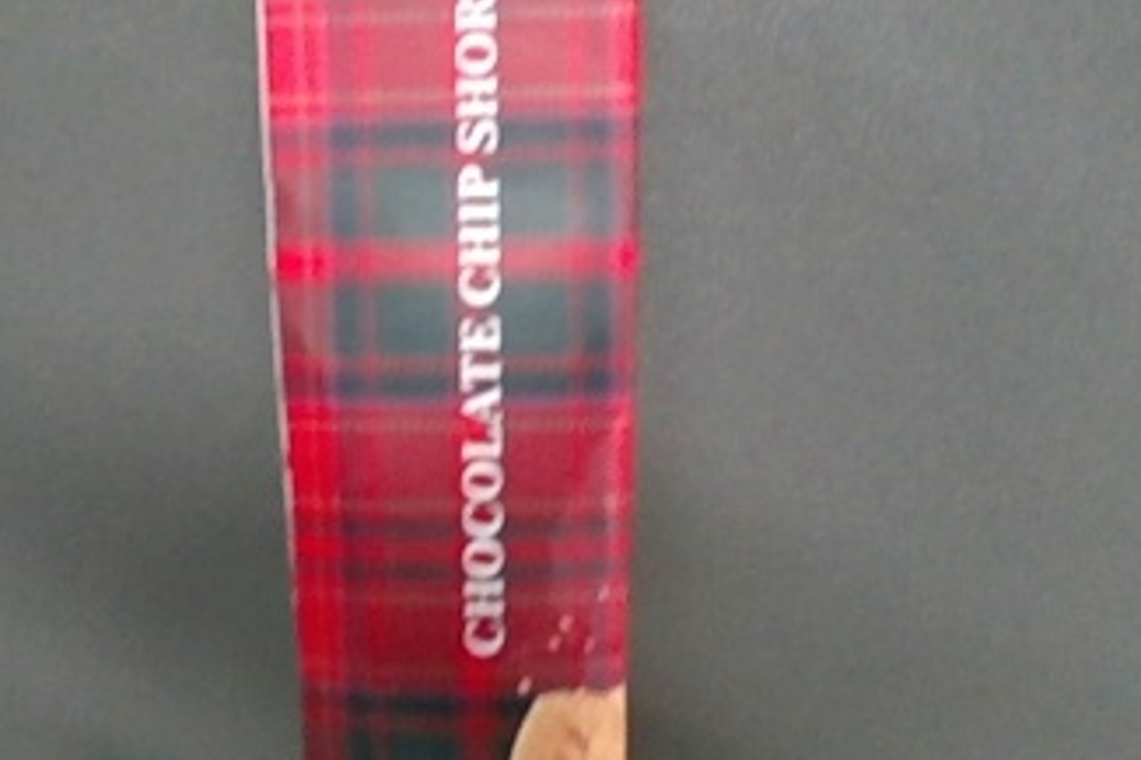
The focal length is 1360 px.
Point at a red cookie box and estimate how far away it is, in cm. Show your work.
Pixel: (460, 397)
Edges: (285, 450), (631, 450)
Span in the image = 631 - 285 = 346 px
Real span ≈ 4.6 cm
Distance from the camera = focal length · real span / span in the image = 1360 · 4.6 / 346 = 18.1 cm
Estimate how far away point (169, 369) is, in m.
0.24
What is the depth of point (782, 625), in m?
0.23
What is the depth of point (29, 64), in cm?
22.9
